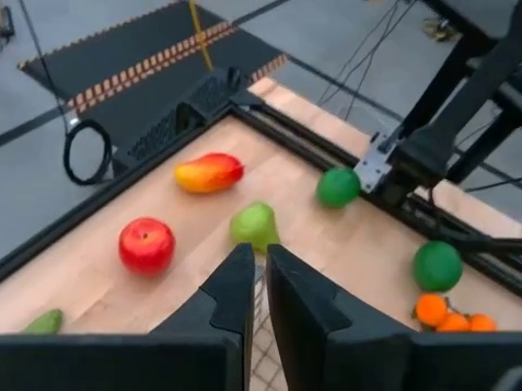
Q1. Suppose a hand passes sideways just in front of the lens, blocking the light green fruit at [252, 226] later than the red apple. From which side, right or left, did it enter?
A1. Left

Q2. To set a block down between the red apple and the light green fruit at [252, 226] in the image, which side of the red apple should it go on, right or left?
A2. Right

